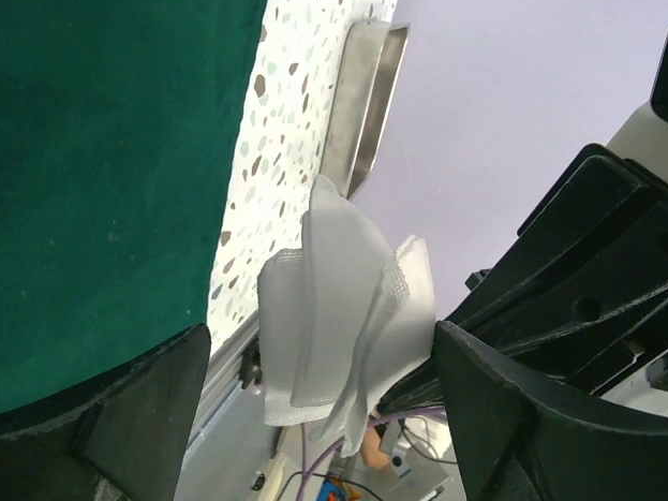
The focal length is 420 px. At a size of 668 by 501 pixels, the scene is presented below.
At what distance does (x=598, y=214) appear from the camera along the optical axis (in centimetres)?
14.5

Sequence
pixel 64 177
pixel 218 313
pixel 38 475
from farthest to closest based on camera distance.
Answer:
pixel 218 313 > pixel 64 177 > pixel 38 475

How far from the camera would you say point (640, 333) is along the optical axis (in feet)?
0.528

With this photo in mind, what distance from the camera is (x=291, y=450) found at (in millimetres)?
1068

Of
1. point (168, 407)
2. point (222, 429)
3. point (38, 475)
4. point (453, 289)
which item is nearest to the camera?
point (38, 475)

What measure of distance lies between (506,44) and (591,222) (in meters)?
0.630

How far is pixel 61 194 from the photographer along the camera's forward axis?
17.9 centimetres

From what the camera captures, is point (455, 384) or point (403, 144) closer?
point (455, 384)

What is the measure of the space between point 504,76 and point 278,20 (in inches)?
19.48

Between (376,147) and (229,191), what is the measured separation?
15.42 inches

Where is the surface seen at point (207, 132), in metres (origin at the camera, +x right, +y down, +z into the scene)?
(-0.080, -0.075, 0.268)

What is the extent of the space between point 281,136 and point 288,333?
1.012 feet

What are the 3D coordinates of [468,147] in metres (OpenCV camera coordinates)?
(0.236, -0.181, 0.729)

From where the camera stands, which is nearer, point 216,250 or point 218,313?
point 216,250

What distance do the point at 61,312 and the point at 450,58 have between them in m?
0.679

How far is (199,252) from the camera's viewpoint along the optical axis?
0.318 meters

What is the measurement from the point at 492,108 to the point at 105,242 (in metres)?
0.658

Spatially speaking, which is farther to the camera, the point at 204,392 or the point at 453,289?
the point at 453,289

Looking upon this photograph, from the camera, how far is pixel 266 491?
0.982 meters

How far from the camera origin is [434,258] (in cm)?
82.0

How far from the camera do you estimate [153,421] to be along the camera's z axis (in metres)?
0.100

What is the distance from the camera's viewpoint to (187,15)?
0.699 ft

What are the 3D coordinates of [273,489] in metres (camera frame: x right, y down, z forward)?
(-0.146, 0.583, 1.008)
